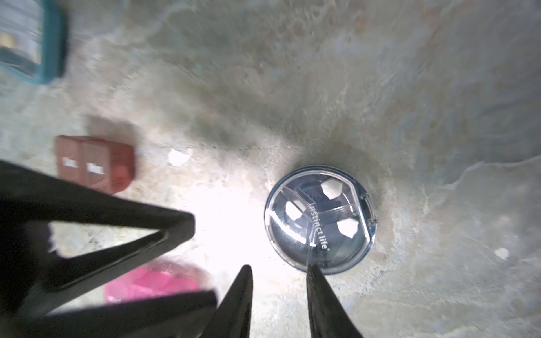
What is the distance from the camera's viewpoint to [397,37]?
12.4 cm

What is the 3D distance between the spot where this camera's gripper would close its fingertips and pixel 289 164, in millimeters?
78

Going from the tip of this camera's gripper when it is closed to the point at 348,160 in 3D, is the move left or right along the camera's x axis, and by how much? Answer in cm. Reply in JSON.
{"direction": "right", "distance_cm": 5.5}

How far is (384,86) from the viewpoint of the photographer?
129 mm

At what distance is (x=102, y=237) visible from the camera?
203mm

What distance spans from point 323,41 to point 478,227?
0.163m

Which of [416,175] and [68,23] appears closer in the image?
[416,175]

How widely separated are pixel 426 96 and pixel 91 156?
262mm

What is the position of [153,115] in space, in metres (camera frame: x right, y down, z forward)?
(-0.106, -0.043, 0.167)

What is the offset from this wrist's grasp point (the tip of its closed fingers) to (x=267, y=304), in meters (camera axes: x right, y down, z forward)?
(-0.006, 0.069, 0.083)

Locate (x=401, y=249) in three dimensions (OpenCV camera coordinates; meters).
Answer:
(0.098, 0.058, 0.145)

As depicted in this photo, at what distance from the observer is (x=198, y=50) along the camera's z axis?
0.491 ft

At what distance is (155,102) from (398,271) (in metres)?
0.238

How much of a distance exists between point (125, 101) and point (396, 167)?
23.0 centimetres

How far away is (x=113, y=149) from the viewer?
164 millimetres

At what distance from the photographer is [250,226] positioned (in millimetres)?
167

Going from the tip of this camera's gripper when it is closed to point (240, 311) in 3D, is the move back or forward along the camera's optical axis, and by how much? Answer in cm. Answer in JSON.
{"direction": "back", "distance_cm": 2.6}

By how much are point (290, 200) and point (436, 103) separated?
11.6cm

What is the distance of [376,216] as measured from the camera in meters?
0.143

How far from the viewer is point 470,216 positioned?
13.3 cm

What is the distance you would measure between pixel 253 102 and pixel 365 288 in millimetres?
167

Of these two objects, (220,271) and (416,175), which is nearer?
(416,175)

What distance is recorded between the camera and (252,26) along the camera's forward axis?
0.140 metres

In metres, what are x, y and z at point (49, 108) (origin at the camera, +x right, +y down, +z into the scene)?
(-0.222, -0.055, 0.188)

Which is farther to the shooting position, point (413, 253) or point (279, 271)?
point (279, 271)
